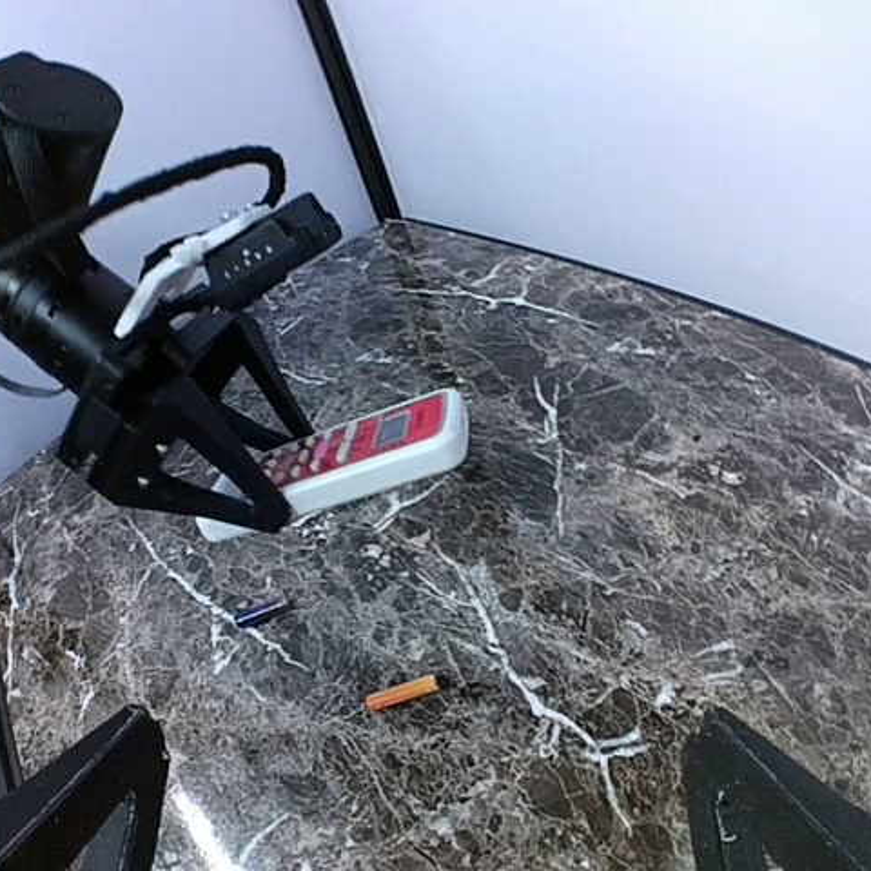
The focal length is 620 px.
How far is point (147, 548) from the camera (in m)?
0.506
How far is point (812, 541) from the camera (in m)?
0.336
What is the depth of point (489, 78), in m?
0.612
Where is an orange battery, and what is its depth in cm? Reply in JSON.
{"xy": [420, 688], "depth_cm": 33.8}
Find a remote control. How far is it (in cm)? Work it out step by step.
Pixel: (396, 445)
Opposite edges: (279, 487), (468, 422)
Apparent size = √((468 − 279)² + (487 − 422)²) = 200 px
Real size ≈ 8.6 cm
Distance from the camera = focal length × real size / apparent size = 620 × 8.6 / 200 = 26.7 cm
